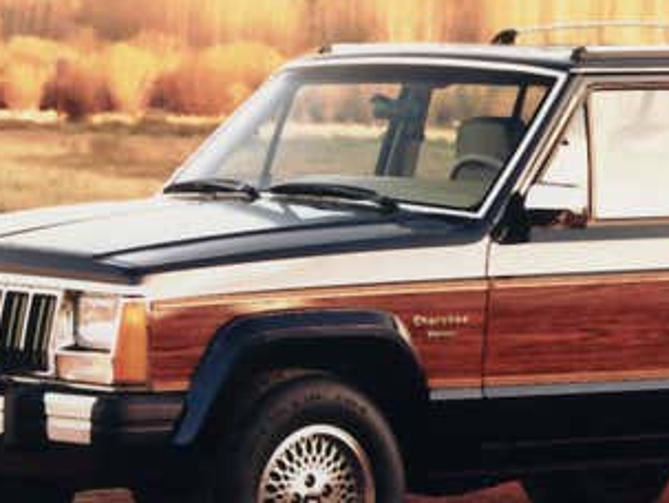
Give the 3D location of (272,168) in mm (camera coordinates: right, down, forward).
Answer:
(-249, -334, 11970)

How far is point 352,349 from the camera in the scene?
35.6 feet

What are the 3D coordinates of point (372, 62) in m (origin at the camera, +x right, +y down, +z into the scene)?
(0.16, -0.79, 12.33)

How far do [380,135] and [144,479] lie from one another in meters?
2.38

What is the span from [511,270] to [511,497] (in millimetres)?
3892

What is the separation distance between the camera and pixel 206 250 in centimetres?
1050

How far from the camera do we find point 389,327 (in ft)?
35.3

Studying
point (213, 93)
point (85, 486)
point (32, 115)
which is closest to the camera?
point (85, 486)

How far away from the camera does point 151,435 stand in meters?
10.2

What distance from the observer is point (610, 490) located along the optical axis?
1369 cm

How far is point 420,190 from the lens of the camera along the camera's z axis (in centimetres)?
1152

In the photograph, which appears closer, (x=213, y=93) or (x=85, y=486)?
(x=85, y=486)

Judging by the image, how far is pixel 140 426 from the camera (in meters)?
10.2

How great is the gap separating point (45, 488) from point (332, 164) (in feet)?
5.81

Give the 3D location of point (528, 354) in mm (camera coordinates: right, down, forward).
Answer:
(740, 391, 11256)

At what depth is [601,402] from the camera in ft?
37.7

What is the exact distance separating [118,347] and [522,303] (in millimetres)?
1744

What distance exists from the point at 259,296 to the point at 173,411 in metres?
0.54

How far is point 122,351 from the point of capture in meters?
10.3

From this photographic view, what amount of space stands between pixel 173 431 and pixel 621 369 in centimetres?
211

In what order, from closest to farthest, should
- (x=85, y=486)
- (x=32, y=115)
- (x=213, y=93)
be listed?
(x=85, y=486), (x=213, y=93), (x=32, y=115)

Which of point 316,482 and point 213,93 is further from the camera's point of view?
point 213,93
